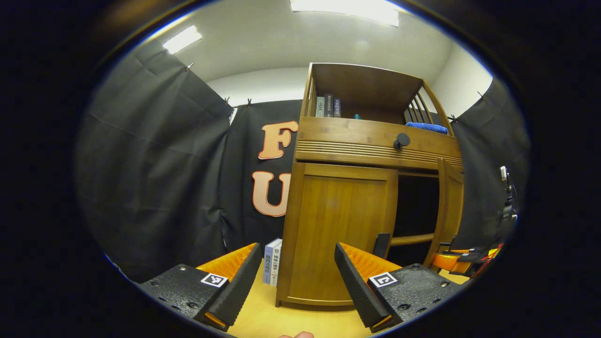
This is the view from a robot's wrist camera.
Q1. Need depth of the open shelf at <371, 91> from the camera. Give it in cm. Digits only.
A1. 64.5

Q2. Need depth of point <223, 85> from the camera. Give it in cm. Digits only.
A2. 183.7

Q3. Need depth of point <357, 118> from the camera. Give it in cm. Digits only.
A3. 65.8

Q4. Need depth of point <262, 97> from the camera. Give it in cm. Digits only.
A4. 120.8

